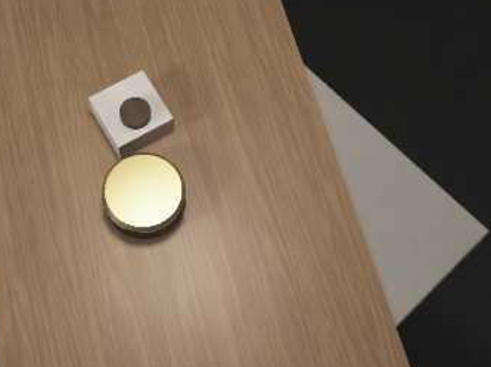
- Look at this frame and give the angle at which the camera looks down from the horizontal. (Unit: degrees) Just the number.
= 69
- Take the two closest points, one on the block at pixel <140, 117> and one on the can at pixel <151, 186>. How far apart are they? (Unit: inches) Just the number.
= 0.5
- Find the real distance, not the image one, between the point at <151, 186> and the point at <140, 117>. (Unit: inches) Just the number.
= 2.9
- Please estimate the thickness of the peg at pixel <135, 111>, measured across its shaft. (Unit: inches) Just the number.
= 1.3
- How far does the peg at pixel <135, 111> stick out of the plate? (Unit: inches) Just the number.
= 0.4
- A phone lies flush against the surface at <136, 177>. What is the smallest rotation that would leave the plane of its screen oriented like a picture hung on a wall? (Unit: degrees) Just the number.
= 90
